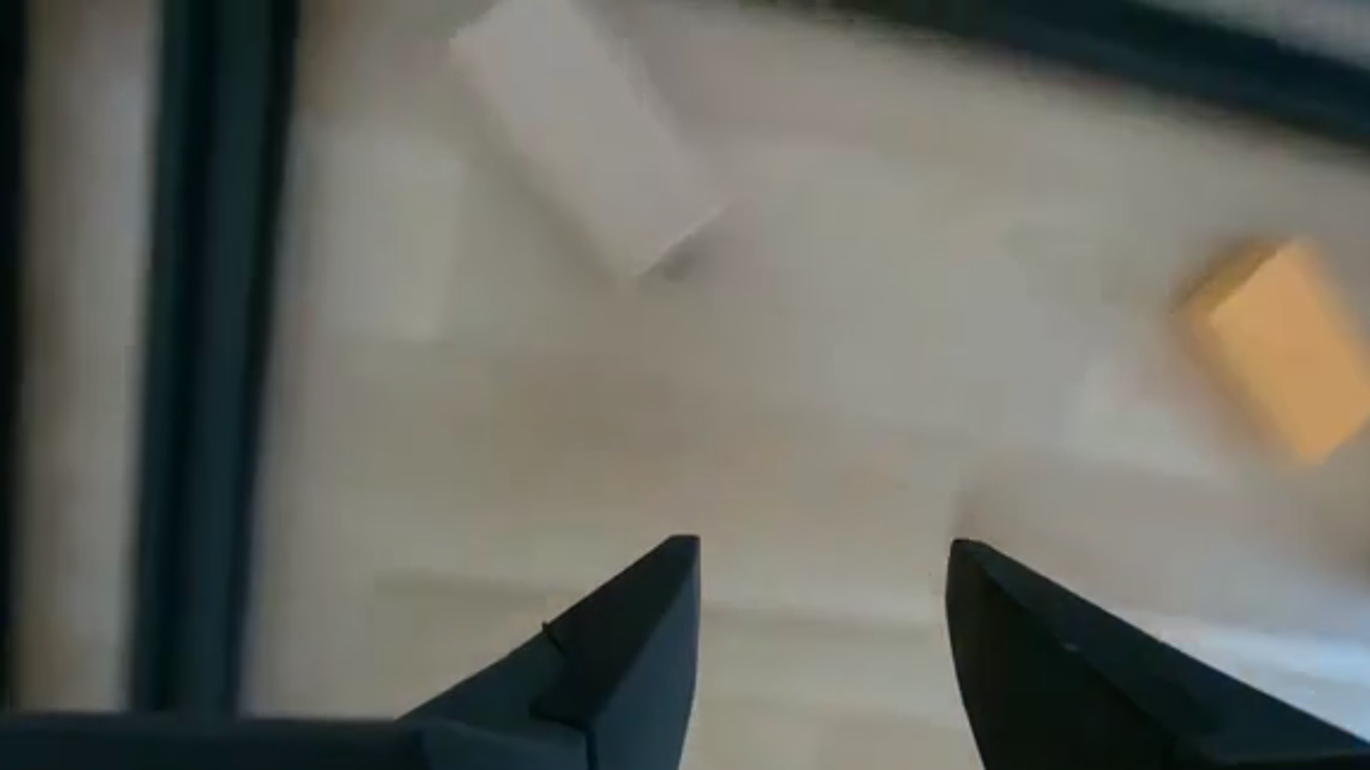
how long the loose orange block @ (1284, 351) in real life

Approximately 6.8 centimetres

